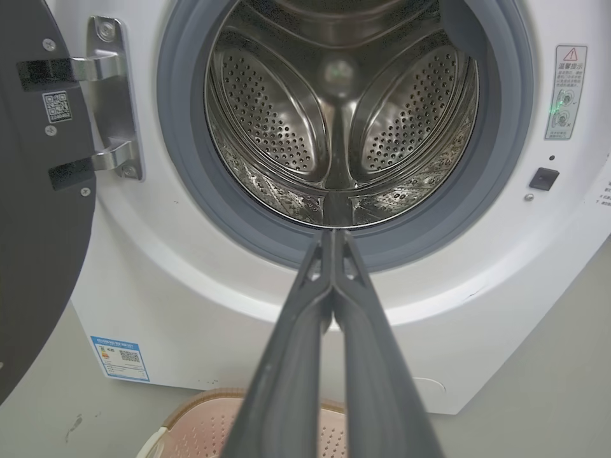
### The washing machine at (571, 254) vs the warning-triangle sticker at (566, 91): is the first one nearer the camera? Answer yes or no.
No

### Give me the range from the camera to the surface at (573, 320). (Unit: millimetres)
About 795 millimetres

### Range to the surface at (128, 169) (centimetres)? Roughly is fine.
About 33 centimetres

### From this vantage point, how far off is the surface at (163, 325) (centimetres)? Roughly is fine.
About 44 centimetres

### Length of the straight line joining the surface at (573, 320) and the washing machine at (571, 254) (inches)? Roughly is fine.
About 27 inches

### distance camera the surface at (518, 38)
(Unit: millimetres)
About 225 millimetres

